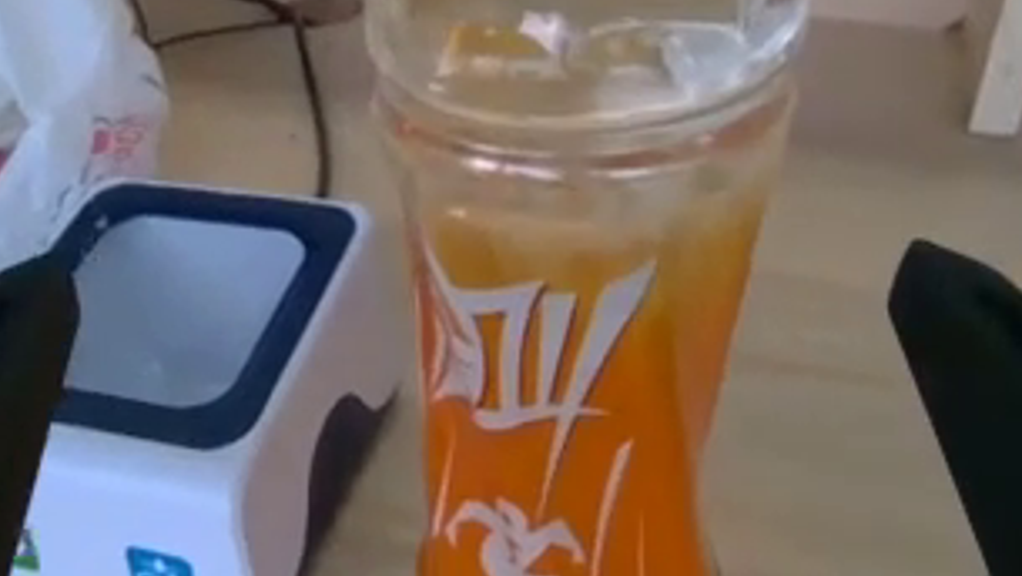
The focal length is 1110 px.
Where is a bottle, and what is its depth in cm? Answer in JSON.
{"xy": [584, 11], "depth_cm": 14.9}
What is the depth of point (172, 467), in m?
0.254
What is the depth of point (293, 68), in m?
0.594
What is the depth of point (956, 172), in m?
0.448
